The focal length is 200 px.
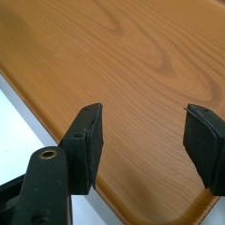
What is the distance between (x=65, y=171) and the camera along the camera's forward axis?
0.063 meters

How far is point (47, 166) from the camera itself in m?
0.065

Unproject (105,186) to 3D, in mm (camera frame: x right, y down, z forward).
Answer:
(-5, 51, 139)

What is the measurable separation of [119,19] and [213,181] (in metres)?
0.210

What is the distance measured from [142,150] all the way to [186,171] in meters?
0.035

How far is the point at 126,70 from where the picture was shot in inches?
7.61

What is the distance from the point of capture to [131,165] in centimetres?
14.6

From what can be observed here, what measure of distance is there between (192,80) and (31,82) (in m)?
0.147

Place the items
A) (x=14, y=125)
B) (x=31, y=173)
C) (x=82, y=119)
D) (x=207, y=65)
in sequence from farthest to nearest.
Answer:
(x=207, y=65)
(x=14, y=125)
(x=82, y=119)
(x=31, y=173)

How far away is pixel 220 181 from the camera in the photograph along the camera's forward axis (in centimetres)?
7.4

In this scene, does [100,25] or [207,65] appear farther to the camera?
[100,25]

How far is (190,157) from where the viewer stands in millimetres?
94

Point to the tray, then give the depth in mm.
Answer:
[139, 48], 208 mm

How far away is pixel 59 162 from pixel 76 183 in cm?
1.5

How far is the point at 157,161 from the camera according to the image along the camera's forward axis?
14.7cm

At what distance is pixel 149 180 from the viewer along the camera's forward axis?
5.53 inches

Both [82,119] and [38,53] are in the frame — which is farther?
[38,53]

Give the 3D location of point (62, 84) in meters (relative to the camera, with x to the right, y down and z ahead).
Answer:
(-0.045, -0.025, 0.186)
